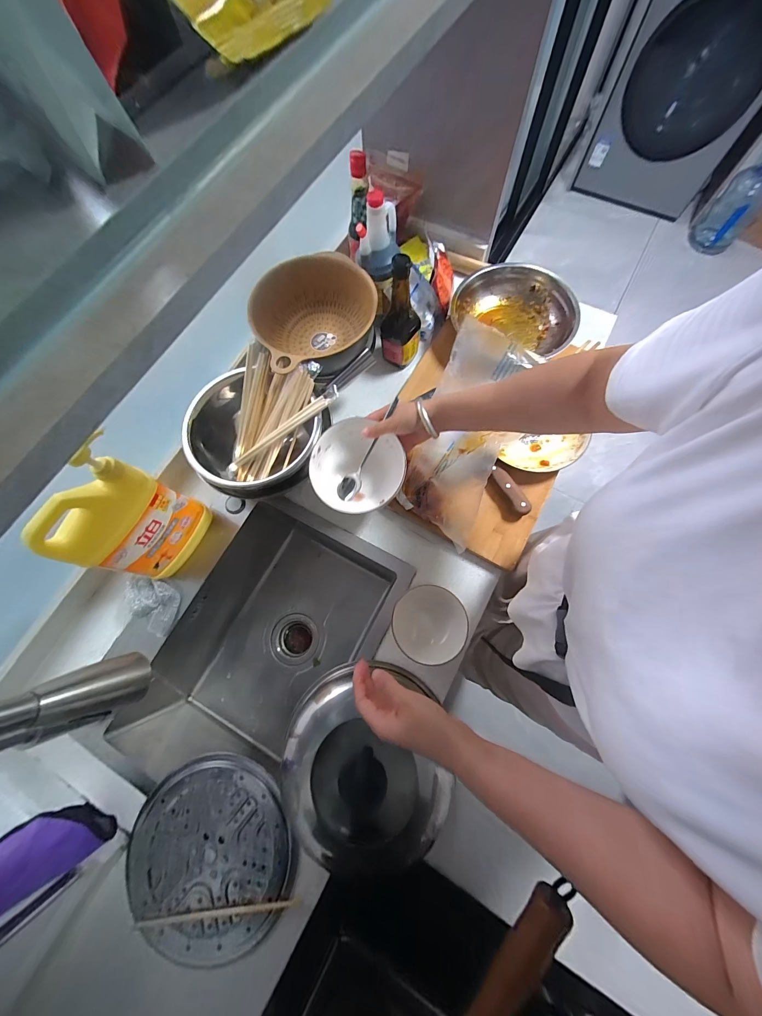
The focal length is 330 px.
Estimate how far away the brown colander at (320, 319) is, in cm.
63.1
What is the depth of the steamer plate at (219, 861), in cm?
47.6
